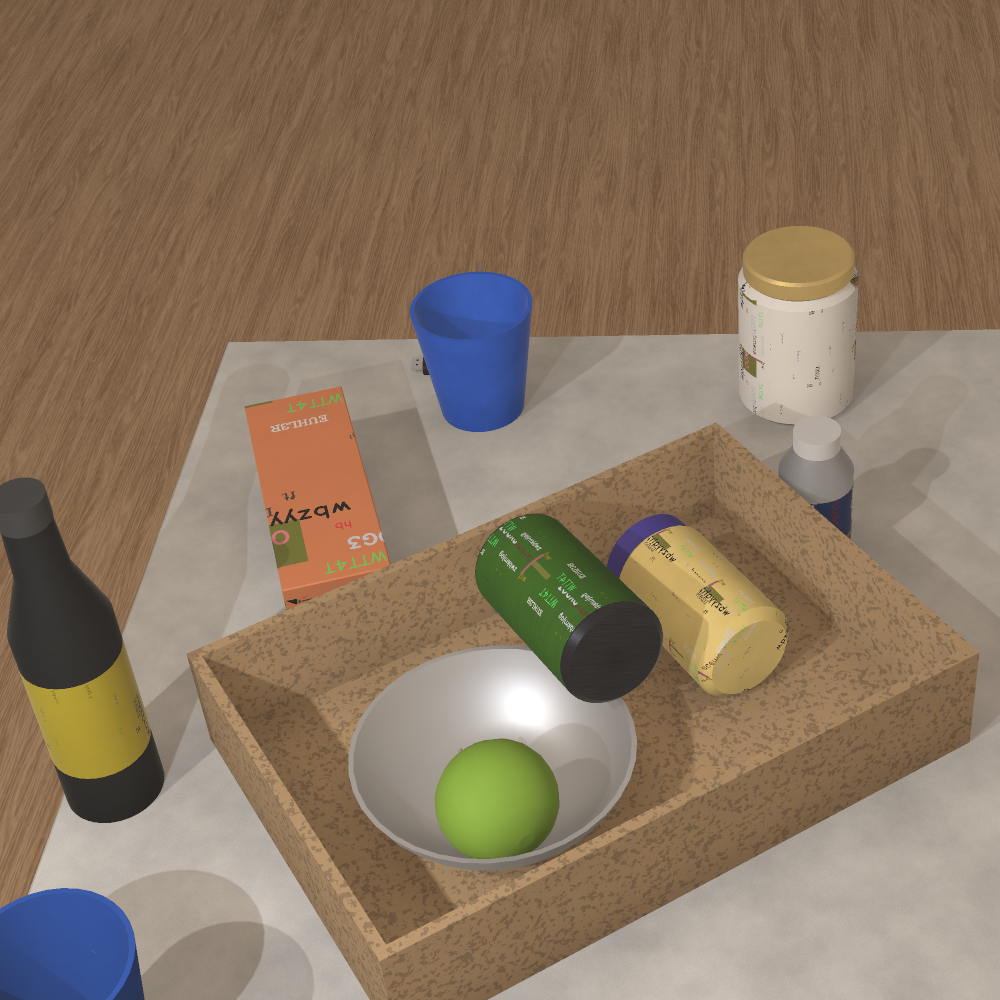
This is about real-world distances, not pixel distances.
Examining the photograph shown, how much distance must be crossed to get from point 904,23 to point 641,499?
2.20 meters

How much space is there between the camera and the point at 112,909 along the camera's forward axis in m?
0.90

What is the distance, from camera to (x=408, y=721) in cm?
109.1

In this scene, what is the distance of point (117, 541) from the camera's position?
2279mm

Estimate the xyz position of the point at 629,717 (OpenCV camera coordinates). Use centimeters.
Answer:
(7.4, 12.5, 105.0)

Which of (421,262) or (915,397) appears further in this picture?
(421,262)

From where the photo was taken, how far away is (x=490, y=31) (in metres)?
3.27

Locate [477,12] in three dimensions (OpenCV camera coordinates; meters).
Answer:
(-0.041, -0.891, 3.336)

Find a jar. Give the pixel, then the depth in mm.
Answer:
(797, 324), 1254 mm

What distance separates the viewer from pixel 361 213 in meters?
2.83

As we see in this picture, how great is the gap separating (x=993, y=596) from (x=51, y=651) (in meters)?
0.59

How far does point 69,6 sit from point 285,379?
236.2 centimetres

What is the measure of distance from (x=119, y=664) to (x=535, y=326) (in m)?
1.58

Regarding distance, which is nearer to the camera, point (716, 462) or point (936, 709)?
point (936, 709)

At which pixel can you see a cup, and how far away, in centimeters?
(475, 367), 129.7 centimeters

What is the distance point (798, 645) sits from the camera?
114.6cm

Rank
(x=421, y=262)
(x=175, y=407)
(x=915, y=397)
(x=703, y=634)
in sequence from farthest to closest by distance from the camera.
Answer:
(x=421, y=262)
(x=175, y=407)
(x=915, y=397)
(x=703, y=634)

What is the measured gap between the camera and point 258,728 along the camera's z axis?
113.3 cm

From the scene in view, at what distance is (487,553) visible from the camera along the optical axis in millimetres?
1100
